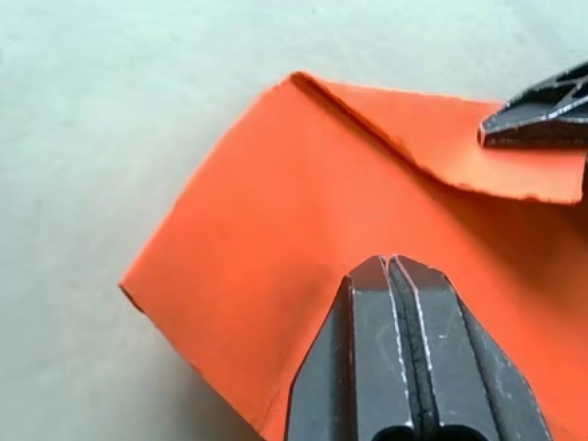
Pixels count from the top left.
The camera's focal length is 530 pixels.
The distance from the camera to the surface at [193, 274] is 9 cm.
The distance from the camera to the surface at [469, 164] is 12 cm.
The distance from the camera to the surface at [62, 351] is 9 cm.
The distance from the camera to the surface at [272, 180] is 11 cm.
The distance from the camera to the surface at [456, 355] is 6 cm.
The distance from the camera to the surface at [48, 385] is 9 cm.
